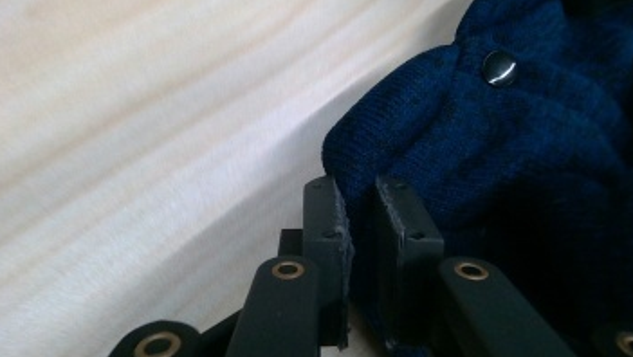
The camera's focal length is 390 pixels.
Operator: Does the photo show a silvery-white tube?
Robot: nope
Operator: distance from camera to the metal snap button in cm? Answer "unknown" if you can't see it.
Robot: 12.7
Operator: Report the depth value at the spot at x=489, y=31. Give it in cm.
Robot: 13.9
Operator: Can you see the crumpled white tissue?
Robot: nope
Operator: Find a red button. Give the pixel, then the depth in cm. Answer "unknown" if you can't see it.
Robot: unknown
